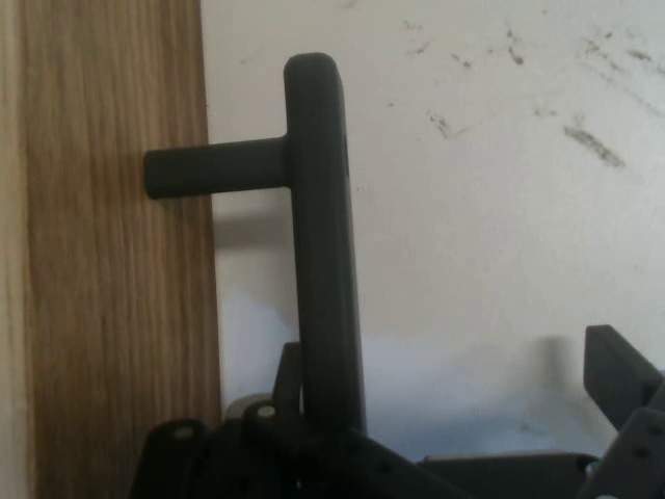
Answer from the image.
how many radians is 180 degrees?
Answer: 180 degrees is pi radians, about 3.1416.
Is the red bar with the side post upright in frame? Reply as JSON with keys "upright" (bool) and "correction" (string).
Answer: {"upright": true, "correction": "The bar is black, not red."}
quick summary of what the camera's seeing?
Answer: A black bar with a short post sticking out to the left, with dark gripper parts along the bottom, in front of a scuffed white surface and a brown wood strip.
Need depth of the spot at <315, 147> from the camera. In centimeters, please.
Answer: 15.6 cm
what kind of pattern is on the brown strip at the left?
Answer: Lengthwise wood grain
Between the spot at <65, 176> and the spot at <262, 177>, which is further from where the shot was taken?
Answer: the spot at <262, 177>
